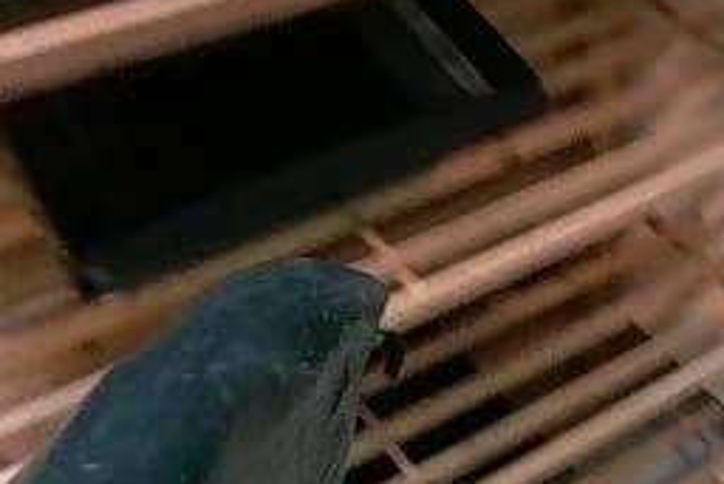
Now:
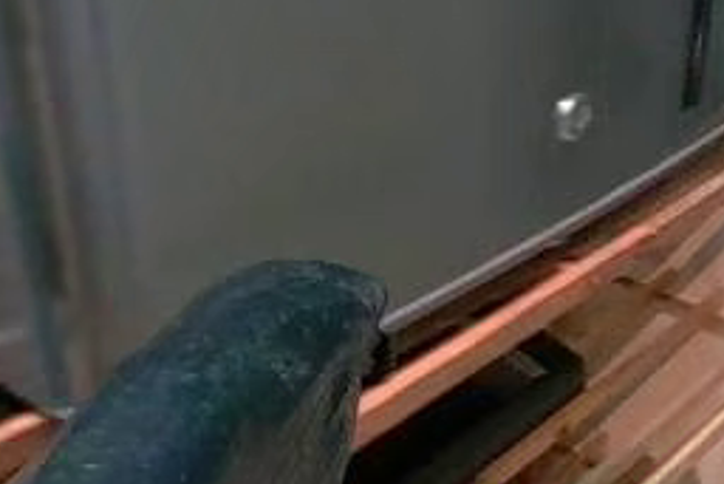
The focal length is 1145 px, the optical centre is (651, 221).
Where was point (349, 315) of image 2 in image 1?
on the gripper
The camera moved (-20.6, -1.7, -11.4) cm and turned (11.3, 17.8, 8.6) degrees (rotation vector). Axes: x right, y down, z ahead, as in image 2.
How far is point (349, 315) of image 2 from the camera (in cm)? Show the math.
Match in image 1: it moves with the camera, so can't triangulate
Estimated depth: about 8.8 cm
